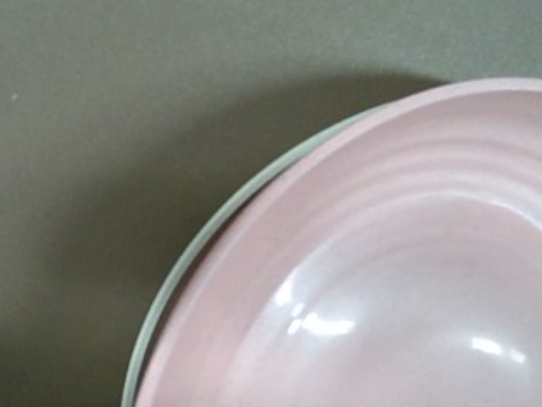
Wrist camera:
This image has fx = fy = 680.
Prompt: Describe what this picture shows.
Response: A glossy pink round dish sits on a plain dark grey-brown surface, with a pale greenish rim showing beneath its left edge.

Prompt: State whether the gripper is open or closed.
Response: The gripper isn't visible in this photo, so I can't tell whether it is open or closed.

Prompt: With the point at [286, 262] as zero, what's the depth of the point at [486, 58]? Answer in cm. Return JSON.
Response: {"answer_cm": 3.1}

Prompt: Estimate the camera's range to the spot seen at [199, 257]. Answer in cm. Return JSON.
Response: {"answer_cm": 17.4}

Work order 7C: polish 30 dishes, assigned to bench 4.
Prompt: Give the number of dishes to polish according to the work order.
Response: The work order calls for 30 dishes to be polished.

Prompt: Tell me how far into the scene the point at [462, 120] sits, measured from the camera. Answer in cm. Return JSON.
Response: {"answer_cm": 17.4}

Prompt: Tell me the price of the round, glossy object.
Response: Can't tell from the photo.

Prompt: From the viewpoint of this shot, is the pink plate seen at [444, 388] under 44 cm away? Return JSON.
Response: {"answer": true}

